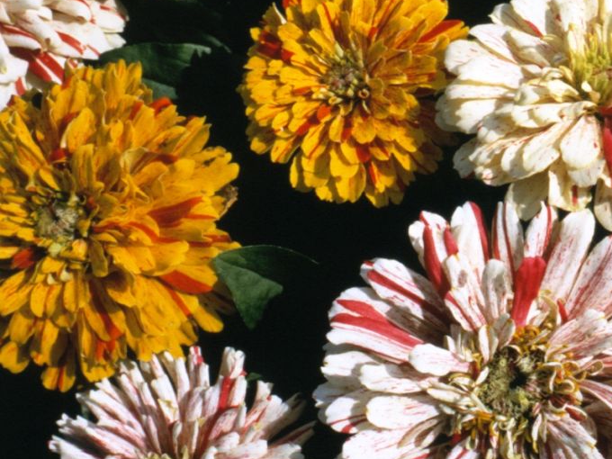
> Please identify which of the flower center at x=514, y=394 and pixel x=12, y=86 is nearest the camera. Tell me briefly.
The flower center at x=514, y=394 is closer.
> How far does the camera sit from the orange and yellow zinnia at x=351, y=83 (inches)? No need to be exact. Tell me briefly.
Maybe 16 in.
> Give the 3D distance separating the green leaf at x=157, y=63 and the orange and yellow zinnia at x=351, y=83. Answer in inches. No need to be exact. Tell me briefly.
Just about 3 in.
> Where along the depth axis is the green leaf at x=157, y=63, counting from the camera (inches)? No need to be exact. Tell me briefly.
It's about 17 in away.
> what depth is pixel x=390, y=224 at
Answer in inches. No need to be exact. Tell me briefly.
I'd estimate 16 in.
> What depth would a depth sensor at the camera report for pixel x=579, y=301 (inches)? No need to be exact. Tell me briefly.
I'd estimate 14 in.
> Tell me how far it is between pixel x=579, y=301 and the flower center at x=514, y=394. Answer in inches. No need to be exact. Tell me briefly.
It's about 1 in.
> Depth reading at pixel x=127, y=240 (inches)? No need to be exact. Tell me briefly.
Somewhere near 15 in.
